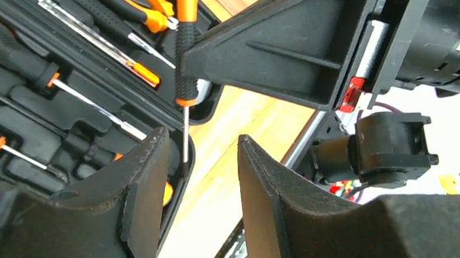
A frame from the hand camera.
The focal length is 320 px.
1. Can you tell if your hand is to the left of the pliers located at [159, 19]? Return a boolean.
False
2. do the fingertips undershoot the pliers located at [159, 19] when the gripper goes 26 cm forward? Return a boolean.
False
